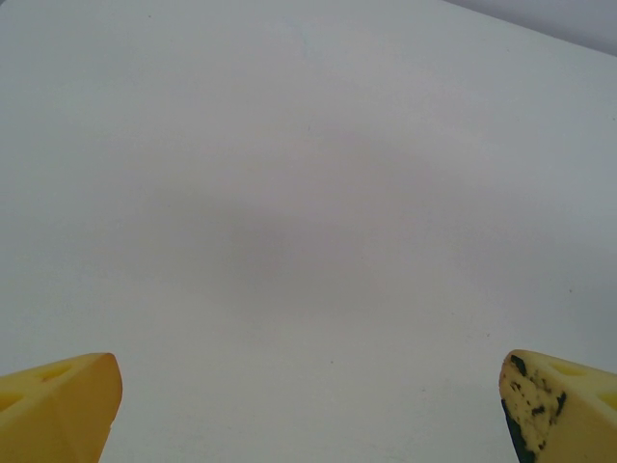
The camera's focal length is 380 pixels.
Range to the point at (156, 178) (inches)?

Approx. 10.9 in

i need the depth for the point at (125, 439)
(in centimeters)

Approx. 20.9 cm

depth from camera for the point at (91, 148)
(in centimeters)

Approx. 27.9 cm

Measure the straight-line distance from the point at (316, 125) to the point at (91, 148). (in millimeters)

Approx. 176 mm

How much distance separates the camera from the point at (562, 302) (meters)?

Approx. 0.290 m

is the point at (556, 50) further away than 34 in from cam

No

